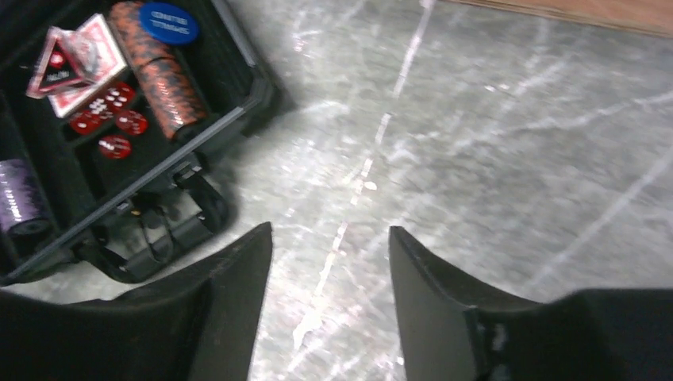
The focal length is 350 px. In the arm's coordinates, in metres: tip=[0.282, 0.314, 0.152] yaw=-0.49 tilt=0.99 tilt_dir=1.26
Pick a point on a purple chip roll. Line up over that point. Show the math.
Purple chip roll: pixel (24, 221)
Where the gripper would land: (380, 227)
Gap right in the image ~ -0.328 m
Gap up in the image ~ 0.004 m
Image right, in the arm's axes = (cos(yaw), sin(yaw)) = (cos(-0.49), sin(-0.49)) = (0.882, -0.471)
Image up, in the arm's axes = (-sin(yaw), cos(yaw)) = (0.471, 0.882)
Move = gap right * image right + gap up * image up = -0.328 * (0.882, -0.471) + 0.004 * (0.471, 0.882) = (-0.287, 0.158) m
New position = tip + move = (0.282, 0.314) + (-0.287, 0.158) = (-0.005, 0.472) m
Distance to move = sqrt((-0.287)**2 + 0.158**2) = 0.328 m
Lined up to begin with (within 0.02 m)? 0.328 >= 0.02, so no
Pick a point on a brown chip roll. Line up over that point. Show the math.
Brown chip roll: pixel (176, 105)
Where the gripper would land: (380, 227)
Gap right in the image ~ -0.161 m
Gap up in the image ~ 0.101 m
Image right, in the arm's axes = (cos(yaw), sin(yaw)) = (cos(-0.49), sin(-0.49)) = (0.882, -0.471)
Image up, in the arm's axes = (-sin(yaw), cos(yaw)) = (0.471, 0.882)
Move = gap right * image right + gap up * image up = -0.161 * (0.882, -0.471) + 0.101 * (0.471, 0.882) = (-0.094, 0.165) m
New position = tip + move = (0.282, 0.314) + (-0.094, 0.165) = (0.188, 0.479) m
Distance to move = sqrt((-0.094)**2 + 0.165**2) = 0.190 m
Lined up to begin with (within 0.02 m)? 0.190 >= 0.02, so no
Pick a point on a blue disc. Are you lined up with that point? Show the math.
Blue disc: pixel (169, 24)
Where the gripper would land: (380, 227)
Gap right in the image ~ -0.186 m
Gap up in the image ~ 0.184 m
Image right, in the arm's axes = (cos(yaw), sin(yaw)) = (cos(-0.49), sin(-0.49)) = (0.882, -0.471)
Image up, in the arm's axes = (-sin(yaw), cos(yaw)) = (0.471, 0.882)
Move = gap right * image right + gap up * image up = -0.186 * (0.882, -0.471) + 0.184 * (0.471, 0.882) = (-0.077, 0.250) m
New position = tip + move = (0.282, 0.314) + (-0.077, 0.250) = (0.205, 0.564) m
Distance to move = sqrt((-0.077)**2 + 0.250**2) = 0.262 m
Lined up (within 0.02 m)? 0.262 >= 0.02, so no
